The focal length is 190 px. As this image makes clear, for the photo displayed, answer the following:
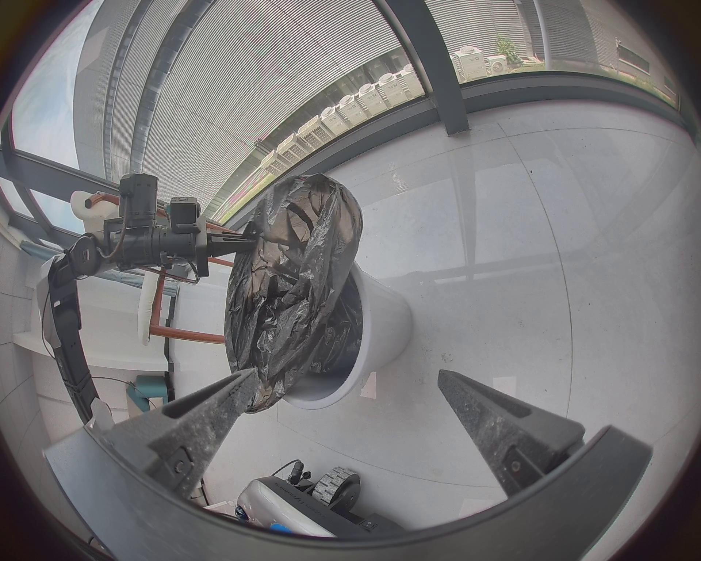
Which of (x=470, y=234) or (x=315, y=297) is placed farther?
(x=470, y=234)

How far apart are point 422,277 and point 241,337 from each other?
0.354m

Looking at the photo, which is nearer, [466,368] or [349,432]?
[466,368]

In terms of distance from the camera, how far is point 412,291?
40.2cm

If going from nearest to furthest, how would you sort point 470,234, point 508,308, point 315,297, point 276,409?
1. point 315,297
2. point 508,308
3. point 470,234
4. point 276,409

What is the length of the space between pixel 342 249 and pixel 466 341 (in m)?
0.302

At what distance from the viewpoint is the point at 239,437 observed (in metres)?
0.693

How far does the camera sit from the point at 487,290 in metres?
0.313

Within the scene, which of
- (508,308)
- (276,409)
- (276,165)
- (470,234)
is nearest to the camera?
(508,308)

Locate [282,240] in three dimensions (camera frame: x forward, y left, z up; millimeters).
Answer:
(214, 79, 48)

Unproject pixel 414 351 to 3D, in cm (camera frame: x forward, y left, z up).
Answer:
(37.3, -13.6, -14.6)

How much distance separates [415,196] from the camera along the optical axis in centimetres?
43.7

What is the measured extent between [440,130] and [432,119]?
0.156ft

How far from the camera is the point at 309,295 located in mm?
189

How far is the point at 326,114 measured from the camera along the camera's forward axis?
1.686 ft

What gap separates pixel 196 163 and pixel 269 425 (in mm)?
1187

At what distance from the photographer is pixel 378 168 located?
1.718ft

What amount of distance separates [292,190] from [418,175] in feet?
1.272

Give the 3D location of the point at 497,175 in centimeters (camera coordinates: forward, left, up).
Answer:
(32.3, -33.1, 23.8)

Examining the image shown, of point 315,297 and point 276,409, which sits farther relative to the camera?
point 276,409

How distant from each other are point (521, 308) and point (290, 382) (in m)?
0.393

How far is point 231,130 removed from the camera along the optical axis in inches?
21.07

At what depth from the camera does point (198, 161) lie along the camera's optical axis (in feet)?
2.128
